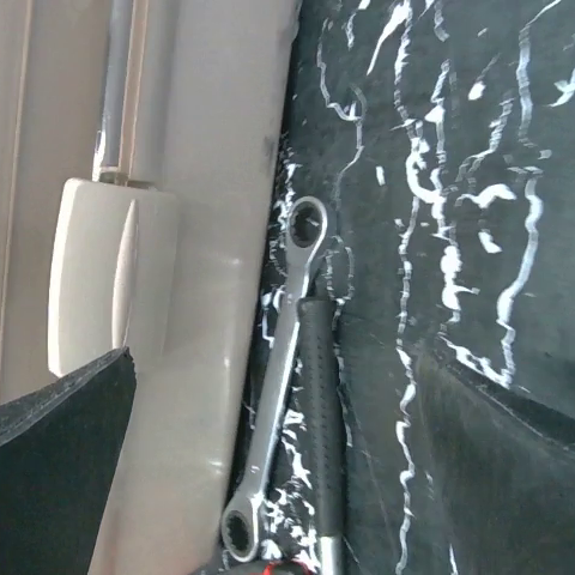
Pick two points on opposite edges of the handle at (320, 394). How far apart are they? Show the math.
Physical size ~ 12.7 cm
Edges: (314, 297), (331, 536)
Apparent size = sqrt((331 - 314)**2 + (536 - 297)**2) = 240 px
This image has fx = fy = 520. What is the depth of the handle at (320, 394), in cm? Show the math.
Distance from the camera = focal length * physical size / apparent size = 520 * 12.7 / 240 = 27.5 cm
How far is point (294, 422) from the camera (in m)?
0.312
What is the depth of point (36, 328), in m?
0.254
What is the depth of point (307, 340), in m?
0.286
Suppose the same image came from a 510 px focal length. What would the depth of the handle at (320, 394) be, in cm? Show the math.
Distance from the camera = focal length * physical size / apparent size = 510 * 12.7 / 240 = 27.0 cm
